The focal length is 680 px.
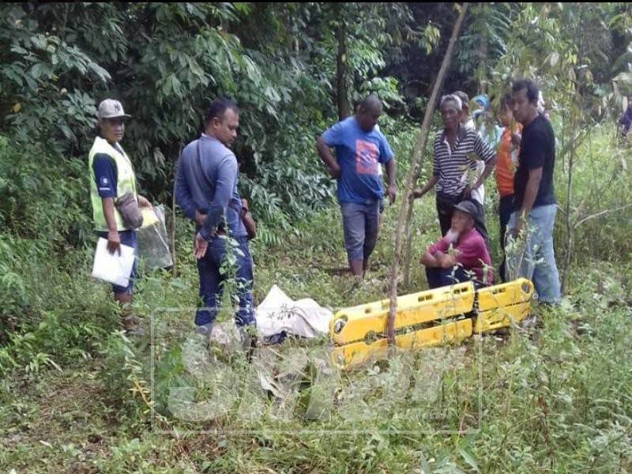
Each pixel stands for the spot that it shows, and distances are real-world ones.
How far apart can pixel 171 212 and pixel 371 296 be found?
243 centimetres

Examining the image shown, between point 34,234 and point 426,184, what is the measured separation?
3.16 metres

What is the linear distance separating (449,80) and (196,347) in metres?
8.30

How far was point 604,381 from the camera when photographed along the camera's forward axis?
3.22m

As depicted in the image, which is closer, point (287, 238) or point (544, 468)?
point (544, 468)

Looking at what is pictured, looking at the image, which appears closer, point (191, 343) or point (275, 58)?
point (191, 343)

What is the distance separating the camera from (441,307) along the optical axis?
3.94 metres

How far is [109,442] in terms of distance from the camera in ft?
10.6

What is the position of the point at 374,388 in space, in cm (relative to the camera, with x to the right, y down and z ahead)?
(29, 75, 339)

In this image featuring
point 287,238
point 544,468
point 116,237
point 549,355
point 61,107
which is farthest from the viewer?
point 287,238

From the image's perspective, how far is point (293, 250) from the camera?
22.5 ft

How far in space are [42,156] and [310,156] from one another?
12.0ft

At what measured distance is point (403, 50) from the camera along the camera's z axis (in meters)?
10.4

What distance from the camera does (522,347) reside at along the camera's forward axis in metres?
3.48

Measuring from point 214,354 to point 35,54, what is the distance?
3.29 meters

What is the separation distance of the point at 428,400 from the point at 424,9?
4021 millimetres

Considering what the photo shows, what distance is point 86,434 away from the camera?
3312 mm

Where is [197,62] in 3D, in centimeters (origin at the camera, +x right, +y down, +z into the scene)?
(-104, -153, 600)

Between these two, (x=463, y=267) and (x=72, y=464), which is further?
(x=463, y=267)

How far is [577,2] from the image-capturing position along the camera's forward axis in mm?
2844

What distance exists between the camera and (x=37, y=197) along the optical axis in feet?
17.7

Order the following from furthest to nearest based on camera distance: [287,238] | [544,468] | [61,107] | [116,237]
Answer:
[287,238], [61,107], [116,237], [544,468]

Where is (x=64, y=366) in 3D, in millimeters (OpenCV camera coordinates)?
(-1482, 761, 4020)
